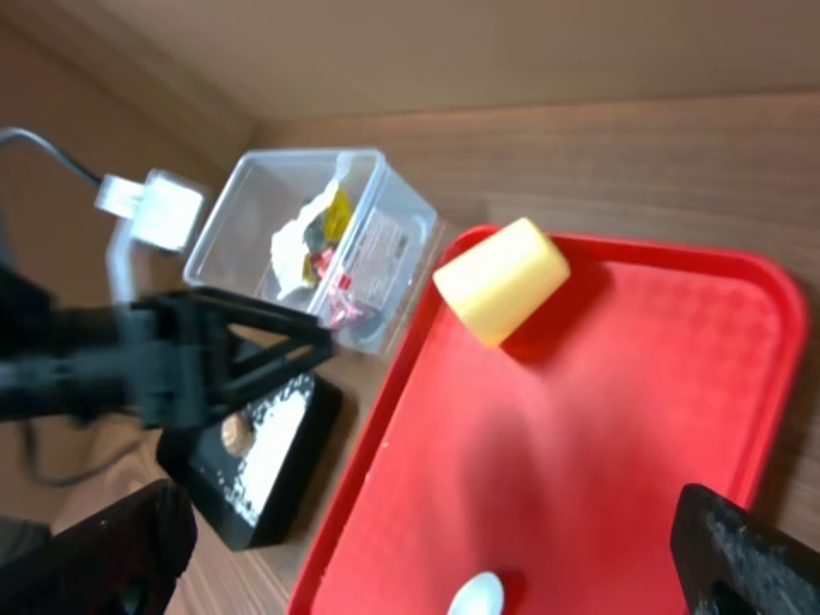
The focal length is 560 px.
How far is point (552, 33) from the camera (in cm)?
42.9
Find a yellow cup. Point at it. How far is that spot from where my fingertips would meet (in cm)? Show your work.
Where the fingertips would meet: at (425, 509), depth ≈ 9.5 cm
Yellow cup: at (497, 281), depth ≈ 39.7 cm
Ahead = object depth - fingertip depth = 39.7 - 9.5 = 30.2 cm
Right of the fingertips ≈ 5.1 cm
Down from the fingertips ≈ -5.3 cm
Straight-line distance = sqrt(ahead^2 + right^2 + down^2) = sqrt(30.2^2 + 5.1^2 + (-5.3)^2) = 31.1 cm
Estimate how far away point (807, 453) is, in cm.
29.2
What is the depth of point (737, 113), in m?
0.39
